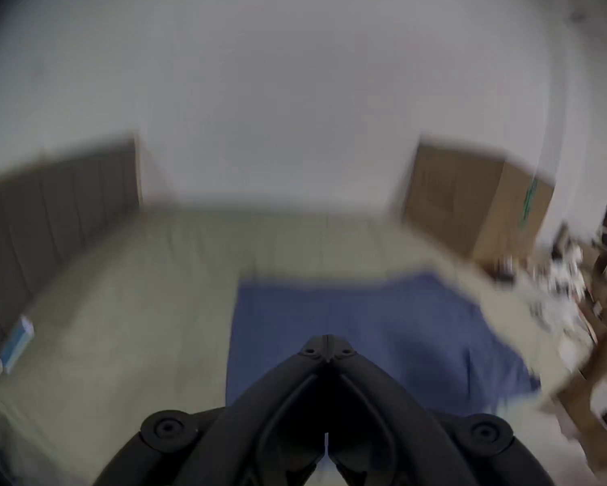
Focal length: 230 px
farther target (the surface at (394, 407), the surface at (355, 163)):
The surface at (355, 163)
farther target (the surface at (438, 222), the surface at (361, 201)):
The surface at (361, 201)
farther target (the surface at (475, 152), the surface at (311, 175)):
The surface at (311, 175)
